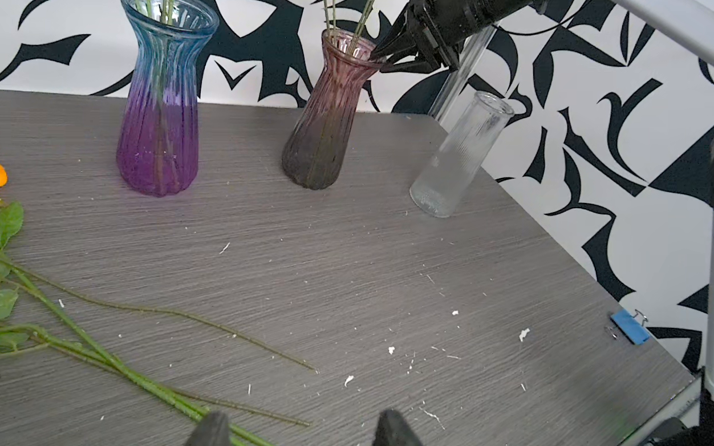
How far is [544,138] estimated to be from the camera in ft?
3.086

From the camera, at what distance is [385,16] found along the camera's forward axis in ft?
2.743

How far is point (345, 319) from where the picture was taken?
0.487m

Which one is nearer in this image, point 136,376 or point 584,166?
point 136,376

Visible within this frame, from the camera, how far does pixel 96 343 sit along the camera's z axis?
0.331m

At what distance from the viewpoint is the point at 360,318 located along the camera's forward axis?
49.9 centimetres

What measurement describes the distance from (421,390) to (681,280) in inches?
23.25

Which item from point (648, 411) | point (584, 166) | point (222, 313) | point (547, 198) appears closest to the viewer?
point (222, 313)

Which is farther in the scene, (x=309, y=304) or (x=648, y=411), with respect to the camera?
(x=648, y=411)

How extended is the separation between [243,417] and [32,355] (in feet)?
0.649

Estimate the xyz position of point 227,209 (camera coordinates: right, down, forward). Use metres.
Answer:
(-0.189, -0.019, 0.530)

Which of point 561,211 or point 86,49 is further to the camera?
point 561,211

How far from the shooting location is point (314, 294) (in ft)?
1.614

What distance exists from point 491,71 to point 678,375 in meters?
0.689

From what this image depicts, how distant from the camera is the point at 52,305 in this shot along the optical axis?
0.330m

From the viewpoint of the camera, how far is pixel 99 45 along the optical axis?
1.817ft

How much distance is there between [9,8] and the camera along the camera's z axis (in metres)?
0.463

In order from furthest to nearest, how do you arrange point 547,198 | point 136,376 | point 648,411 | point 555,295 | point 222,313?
1. point 547,198
2. point 555,295
3. point 648,411
4. point 222,313
5. point 136,376

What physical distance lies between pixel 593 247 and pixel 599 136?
0.211 metres

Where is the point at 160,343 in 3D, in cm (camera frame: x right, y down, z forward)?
(-20.0, 11.5, 36.1)

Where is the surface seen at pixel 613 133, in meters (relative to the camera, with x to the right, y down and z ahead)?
(0.489, -0.164, 0.839)

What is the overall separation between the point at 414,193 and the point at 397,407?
15.81 inches

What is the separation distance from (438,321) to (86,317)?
0.435m
